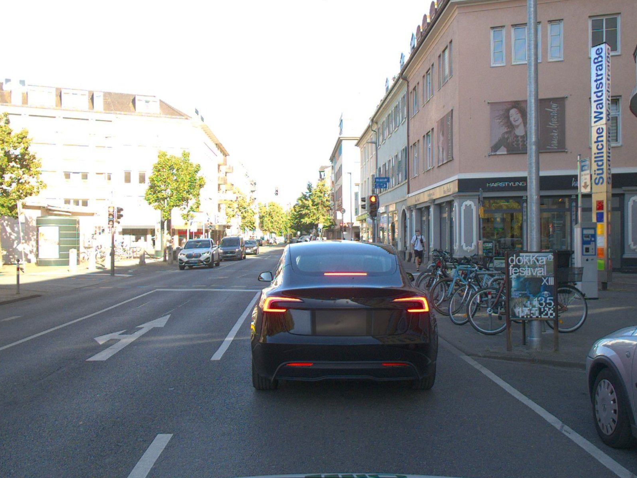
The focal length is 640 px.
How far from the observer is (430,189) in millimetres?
33058

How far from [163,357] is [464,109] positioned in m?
21.8

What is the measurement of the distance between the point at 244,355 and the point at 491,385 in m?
3.33

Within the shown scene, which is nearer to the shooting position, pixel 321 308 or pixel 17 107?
pixel 321 308

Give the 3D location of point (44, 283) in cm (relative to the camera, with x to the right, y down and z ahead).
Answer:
(-1010, 155, 2376)

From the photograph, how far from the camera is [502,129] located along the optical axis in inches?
1055

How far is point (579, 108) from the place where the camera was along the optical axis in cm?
2584

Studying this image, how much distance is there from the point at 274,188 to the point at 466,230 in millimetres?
38928

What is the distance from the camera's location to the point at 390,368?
18.5 feet

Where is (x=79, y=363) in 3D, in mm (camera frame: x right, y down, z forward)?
(-2933, 1457, 7899)

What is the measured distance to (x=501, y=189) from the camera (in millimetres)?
26736

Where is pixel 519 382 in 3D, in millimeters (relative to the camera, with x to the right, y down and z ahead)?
(2129, 1443, 6790)

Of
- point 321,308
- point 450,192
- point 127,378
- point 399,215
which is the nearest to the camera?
point 321,308

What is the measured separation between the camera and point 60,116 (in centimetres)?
7799

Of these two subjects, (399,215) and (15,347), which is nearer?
(15,347)

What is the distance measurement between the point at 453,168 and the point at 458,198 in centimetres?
164

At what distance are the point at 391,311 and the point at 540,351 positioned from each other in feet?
11.2

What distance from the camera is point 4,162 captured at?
32071 mm

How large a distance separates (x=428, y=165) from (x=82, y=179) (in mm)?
57227

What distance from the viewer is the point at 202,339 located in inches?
381

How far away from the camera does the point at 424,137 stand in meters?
35.1

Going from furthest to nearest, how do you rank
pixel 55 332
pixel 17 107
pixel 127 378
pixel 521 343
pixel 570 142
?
pixel 17 107 → pixel 570 142 → pixel 55 332 → pixel 521 343 → pixel 127 378

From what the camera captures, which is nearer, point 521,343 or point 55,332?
point 521,343
